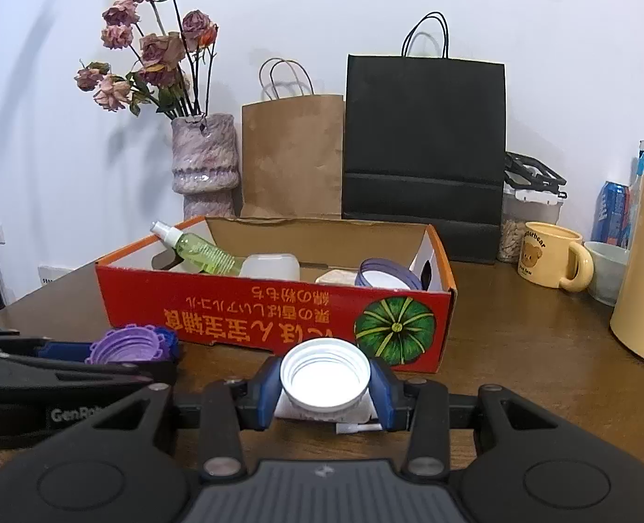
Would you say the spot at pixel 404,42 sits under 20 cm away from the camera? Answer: Nope.
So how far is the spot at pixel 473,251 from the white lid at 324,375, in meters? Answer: Approximately 0.451 m.
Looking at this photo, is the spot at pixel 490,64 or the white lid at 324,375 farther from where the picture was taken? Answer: The spot at pixel 490,64.
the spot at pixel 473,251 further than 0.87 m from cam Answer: Nope.
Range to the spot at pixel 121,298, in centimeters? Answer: Approximately 29.8 cm.
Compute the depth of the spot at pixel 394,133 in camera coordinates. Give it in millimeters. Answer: Approximately 506 mm.
